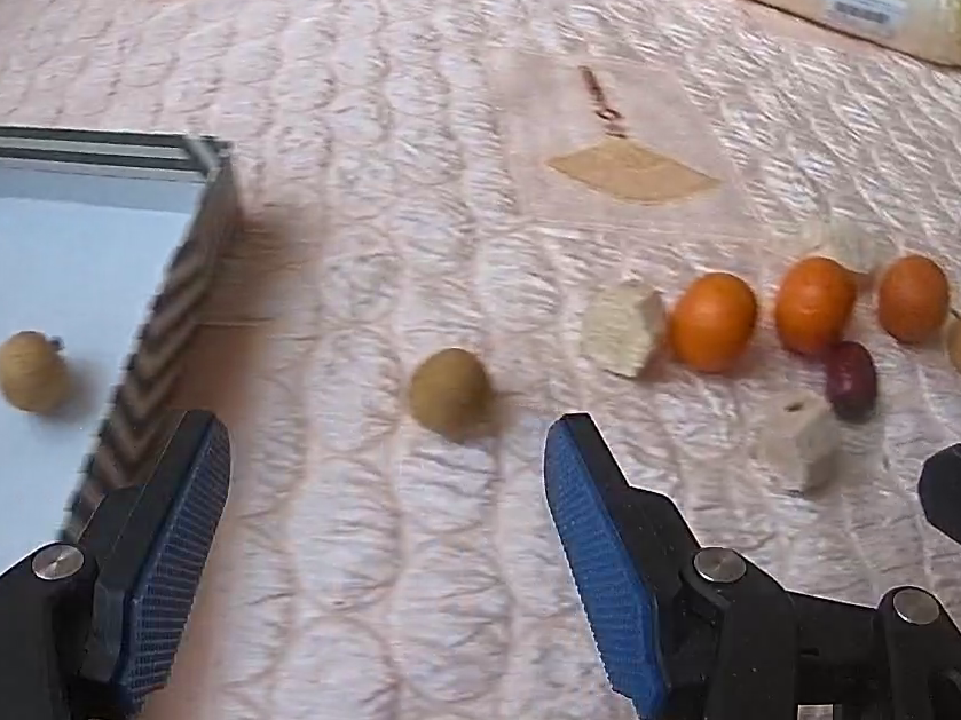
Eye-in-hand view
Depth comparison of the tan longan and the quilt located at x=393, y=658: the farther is the tan longan.
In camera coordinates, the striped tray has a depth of 19 centimetres.
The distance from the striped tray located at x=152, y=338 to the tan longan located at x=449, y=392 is 8 centimetres.
